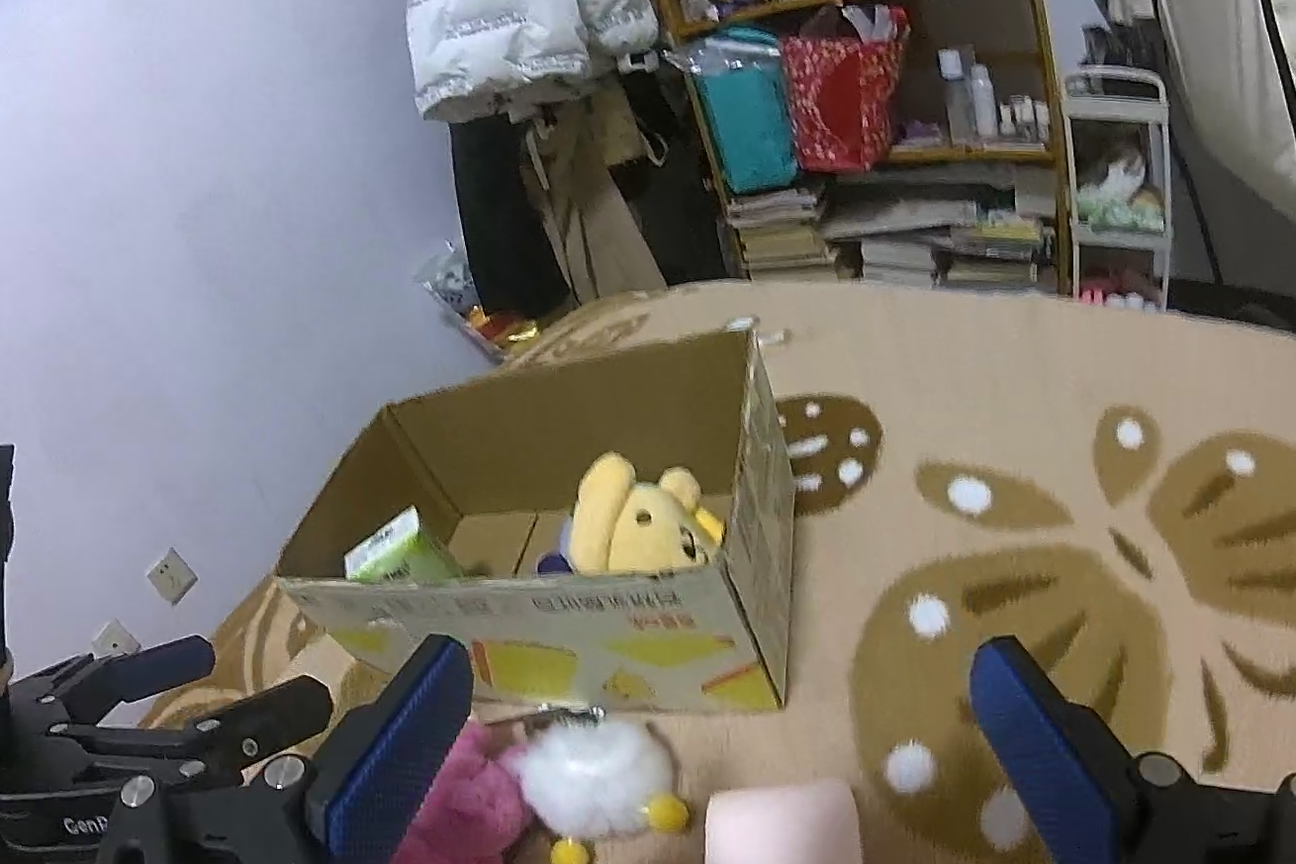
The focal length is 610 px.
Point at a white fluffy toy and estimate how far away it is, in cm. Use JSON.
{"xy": [595, 781], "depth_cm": 21.4}
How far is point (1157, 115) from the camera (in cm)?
67.4
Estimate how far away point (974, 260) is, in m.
1.08
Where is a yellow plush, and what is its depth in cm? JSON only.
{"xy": [627, 527], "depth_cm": 25.6}
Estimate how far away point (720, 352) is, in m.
0.30
